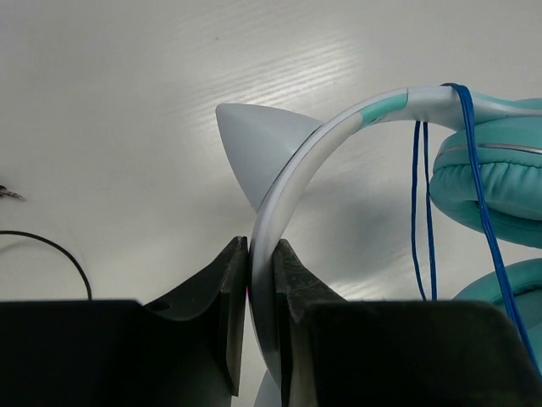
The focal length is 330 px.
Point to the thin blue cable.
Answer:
(428, 212)

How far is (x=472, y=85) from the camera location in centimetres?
28.6

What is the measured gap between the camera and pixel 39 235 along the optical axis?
238 mm

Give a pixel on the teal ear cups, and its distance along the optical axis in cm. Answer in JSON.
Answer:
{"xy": [500, 178], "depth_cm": 13.7}

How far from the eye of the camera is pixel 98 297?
0.808ft

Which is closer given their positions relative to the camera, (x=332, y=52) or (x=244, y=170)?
(x=244, y=170)

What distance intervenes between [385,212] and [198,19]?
213mm

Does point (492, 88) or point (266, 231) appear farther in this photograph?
point (492, 88)

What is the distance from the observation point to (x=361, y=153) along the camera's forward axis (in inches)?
10.76

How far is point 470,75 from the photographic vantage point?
0.936ft

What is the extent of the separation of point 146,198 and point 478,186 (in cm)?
21.3

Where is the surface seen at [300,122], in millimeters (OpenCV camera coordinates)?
(12, -38, 145)

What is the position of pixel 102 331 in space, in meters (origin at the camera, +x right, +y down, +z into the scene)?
(-0.017, 0.012, 0.032)

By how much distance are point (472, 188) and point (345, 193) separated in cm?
13.1

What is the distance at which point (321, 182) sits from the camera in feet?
0.88

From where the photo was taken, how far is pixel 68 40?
236 millimetres

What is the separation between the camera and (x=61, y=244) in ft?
0.79

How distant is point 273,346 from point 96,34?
0.817ft

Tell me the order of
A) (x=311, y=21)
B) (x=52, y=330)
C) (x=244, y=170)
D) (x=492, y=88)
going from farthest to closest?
(x=492, y=88) > (x=311, y=21) > (x=244, y=170) > (x=52, y=330)
